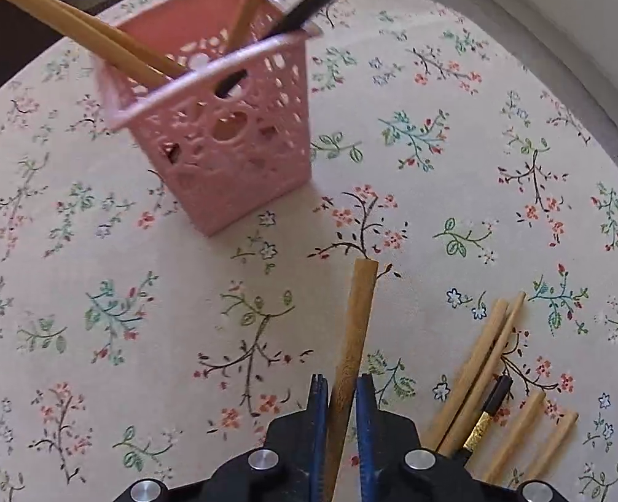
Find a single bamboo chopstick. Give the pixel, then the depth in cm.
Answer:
[357, 323], 12.5 cm

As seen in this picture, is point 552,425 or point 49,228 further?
point 49,228

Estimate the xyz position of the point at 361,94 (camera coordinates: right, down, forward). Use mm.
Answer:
(32, -104, 235)

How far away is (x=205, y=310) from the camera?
184mm

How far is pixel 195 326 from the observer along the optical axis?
0.593 feet

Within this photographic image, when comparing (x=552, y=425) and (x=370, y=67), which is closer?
(x=552, y=425)

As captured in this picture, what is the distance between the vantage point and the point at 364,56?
0.25m

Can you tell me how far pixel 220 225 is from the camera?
0.641 ft

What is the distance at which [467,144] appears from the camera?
21.8cm

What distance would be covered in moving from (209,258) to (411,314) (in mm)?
107

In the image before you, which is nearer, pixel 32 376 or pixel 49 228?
pixel 32 376

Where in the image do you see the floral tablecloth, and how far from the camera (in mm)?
[99,323], 183 mm

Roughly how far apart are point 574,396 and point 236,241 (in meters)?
0.20

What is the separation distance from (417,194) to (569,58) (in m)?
0.75

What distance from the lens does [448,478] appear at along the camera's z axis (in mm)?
65

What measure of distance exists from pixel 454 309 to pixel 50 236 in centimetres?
24.7

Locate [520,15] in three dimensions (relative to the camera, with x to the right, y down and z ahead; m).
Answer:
(0.475, -0.583, 0.668)

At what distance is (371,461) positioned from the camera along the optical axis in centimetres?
7.4

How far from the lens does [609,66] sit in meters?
0.49
